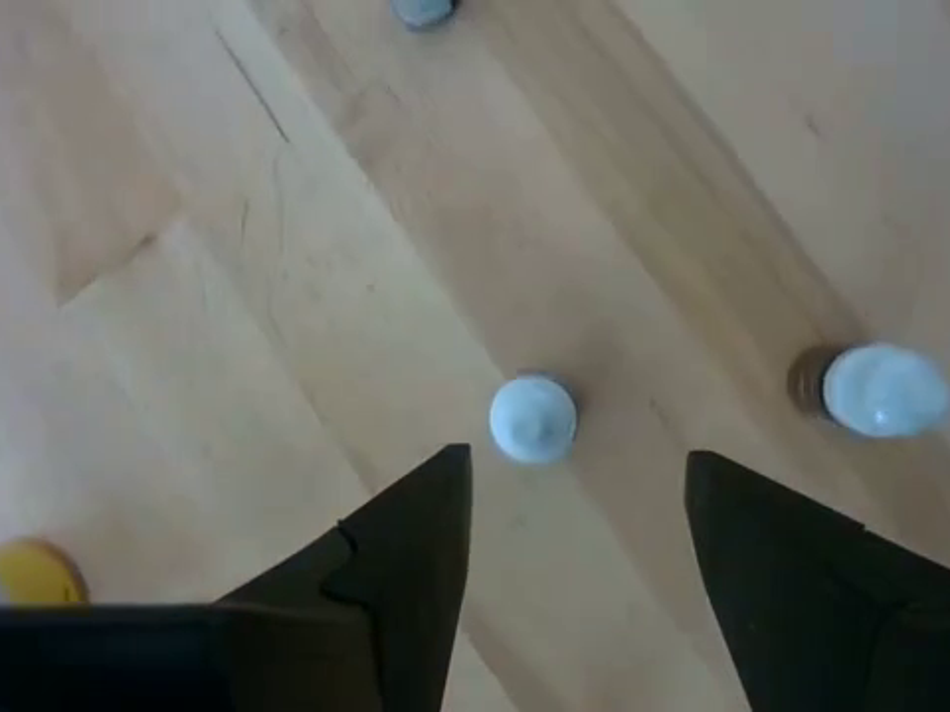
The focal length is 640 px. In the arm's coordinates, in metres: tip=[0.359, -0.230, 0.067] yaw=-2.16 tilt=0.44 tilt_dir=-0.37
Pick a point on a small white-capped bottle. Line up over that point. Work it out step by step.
Small white-capped bottle: at (533, 418)
Where the gripper would land: (583, 454)
Error right in the picture ≈ -0.009 m
Error up in the picture ≈ 0.008 m
Picture right, in the arm's axes = (cos(yaw), sin(yaw)) = (cos(-2.16), sin(-2.16)) = (-0.556, -0.831)
Picture up, in the arm's axes = (-sin(yaw), cos(yaw)) = (0.831, -0.556)
Move = error right × picture right + error up × picture up = -0.009 × (-0.556, -0.831) + 0.008 × (0.831, -0.556) = (0.012, 0.003) m
Goal = tip + move = (0.359, -0.230) + (0.012, 0.003) = (0.371, -0.227) m
Length of the move = √(0.012² + 0.003²) = 0.012 m
Already lined up (within 0.02 m)? 0.012 < 0.02, so yes
